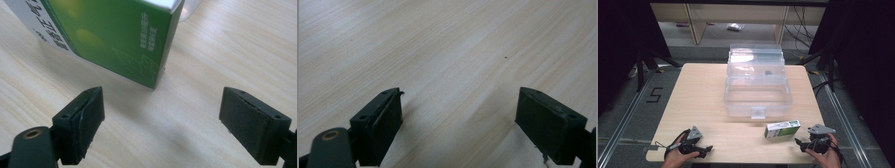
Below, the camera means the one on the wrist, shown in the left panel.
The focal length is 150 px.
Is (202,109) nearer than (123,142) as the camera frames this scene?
No

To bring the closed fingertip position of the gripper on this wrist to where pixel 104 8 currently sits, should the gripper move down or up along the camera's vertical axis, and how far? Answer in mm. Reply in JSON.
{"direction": "up", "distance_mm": 47}

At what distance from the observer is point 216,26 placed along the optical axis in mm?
204

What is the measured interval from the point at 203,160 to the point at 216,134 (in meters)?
0.027

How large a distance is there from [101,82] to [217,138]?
0.122 meters

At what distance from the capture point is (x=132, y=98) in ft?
0.485

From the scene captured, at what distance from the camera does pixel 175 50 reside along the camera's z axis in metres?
0.180

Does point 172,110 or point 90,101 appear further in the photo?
point 172,110

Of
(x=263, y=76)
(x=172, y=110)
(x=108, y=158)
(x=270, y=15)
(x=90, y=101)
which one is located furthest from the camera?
(x=270, y=15)

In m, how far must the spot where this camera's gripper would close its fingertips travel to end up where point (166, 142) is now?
0.049

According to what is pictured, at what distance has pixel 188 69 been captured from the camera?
16.9 cm

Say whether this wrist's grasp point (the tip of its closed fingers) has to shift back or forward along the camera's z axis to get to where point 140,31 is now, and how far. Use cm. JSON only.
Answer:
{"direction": "back", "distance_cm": 2.8}

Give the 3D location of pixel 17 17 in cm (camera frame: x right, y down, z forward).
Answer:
(-15.8, -8.0, 18.3)

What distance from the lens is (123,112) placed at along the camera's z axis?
141 mm

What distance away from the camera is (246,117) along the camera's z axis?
74 mm

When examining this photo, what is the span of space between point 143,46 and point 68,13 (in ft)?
0.181

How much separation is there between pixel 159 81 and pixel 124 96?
37mm

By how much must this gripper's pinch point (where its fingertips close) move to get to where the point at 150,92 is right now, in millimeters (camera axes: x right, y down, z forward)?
(-7, 2, 40)

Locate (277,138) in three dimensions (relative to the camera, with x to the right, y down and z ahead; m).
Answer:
(0.054, 0.023, 0.063)

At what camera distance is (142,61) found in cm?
11.2

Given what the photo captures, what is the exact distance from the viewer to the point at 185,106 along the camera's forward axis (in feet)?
0.488

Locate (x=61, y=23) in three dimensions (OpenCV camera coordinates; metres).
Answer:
(-0.065, -0.046, 0.114)

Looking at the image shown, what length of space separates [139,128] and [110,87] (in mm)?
49

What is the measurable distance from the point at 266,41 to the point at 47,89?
0.265 metres

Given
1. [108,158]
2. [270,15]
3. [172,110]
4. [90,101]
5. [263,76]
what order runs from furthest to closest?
[270,15], [263,76], [172,110], [108,158], [90,101]

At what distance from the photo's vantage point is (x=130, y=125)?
13.6cm

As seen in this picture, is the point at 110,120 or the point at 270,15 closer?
the point at 110,120
